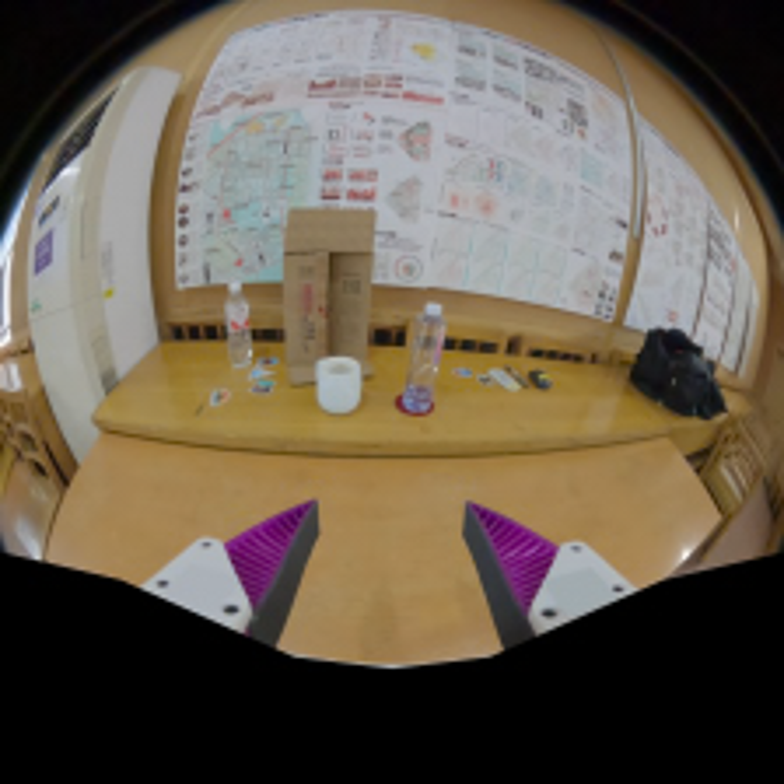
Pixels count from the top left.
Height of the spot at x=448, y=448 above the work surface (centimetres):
2.8
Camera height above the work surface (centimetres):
43.7
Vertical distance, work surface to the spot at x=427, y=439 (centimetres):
4.8
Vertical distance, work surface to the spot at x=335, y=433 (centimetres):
4.9
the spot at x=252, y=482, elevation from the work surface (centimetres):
0.0
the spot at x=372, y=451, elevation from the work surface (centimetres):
2.0
